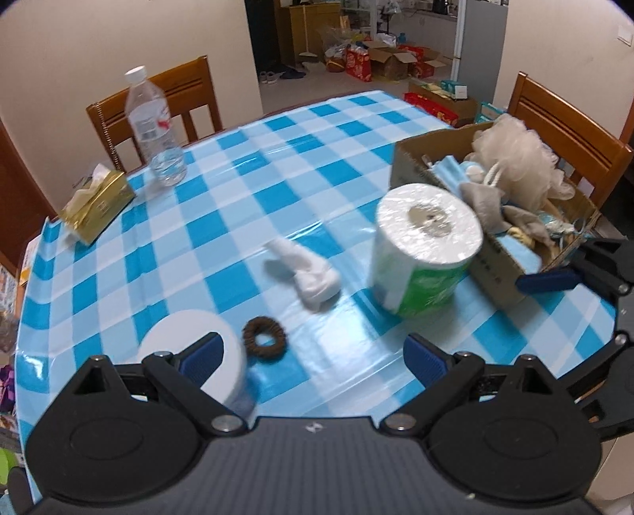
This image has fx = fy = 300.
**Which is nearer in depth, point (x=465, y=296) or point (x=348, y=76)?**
Closer: point (x=465, y=296)

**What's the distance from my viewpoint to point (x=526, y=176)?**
It's roughly 30.9 centimeters from the lens.

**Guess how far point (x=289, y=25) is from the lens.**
278.3 centimeters from the camera.

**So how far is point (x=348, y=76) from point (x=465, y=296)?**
Approximately 341.3 centimeters.

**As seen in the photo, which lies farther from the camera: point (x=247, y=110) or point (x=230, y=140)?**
Point (x=247, y=110) is the farther one.

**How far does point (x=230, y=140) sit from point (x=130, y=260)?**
It comes to 32.8 centimeters.

